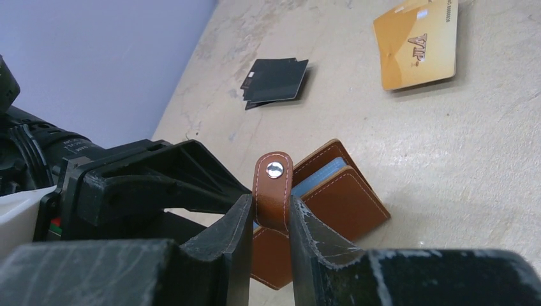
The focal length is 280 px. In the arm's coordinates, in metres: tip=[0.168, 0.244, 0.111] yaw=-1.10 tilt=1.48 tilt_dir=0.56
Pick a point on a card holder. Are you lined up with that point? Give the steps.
Card holder: at (342, 201)
Going straight down, the gripper lands at: (272, 205)
Gap right in the image ≈ 0.020 m
Gap up in the image ≈ 0.011 m
Image right, in the arm's axes = (cos(yaw), sin(yaw)) = (cos(-1.10), sin(-1.10)) = (0.454, -0.891)
Image up, in the arm's axes = (-sin(yaw), cos(yaw)) = (0.891, 0.454)
Move = gap right × image right + gap up × image up = 0.020 × (0.454, -0.891) + 0.011 × (0.891, 0.454) = (0.019, -0.013) m
Goal = tip + move = (0.168, 0.244) + (0.019, -0.013) = (0.187, 0.231) m
Length of the move = √(0.019² + (-0.013)²) = 0.023 m
Lined up (within 0.02 m)? 0.023 ≥ 0.02, so no
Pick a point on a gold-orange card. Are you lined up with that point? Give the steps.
Gold-orange card: at (416, 30)
Going straight down, the gripper lands at: (272, 205)
Gap right in the image ≈ 0.096 m
Gap up in the image ≈ 0.166 m
Image right, in the arm's axes = (cos(yaw), sin(yaw)) = (cos(-1.10), sin(-1.10)) = (0.454, -0.891)
Image up, in the arm's axes = (-sin(yaw), cos(yaw)) = (0.891, 0.454)
Move = gap right × image right + gap up × image up = 0.096 × (0.454, -0.891) + 0.166 × (0.891, 0.454) = (0.191, -0.010) m
Goal = tip + move = (0.168, 0.244) + (0.191, -0.010) = (0.359, 0.234) m
Length of the move = √(0.191² + (-0.010)²) = 0.191 m
Lined up (within 0.02 m)? 0.191 ≥ 0.02, so no
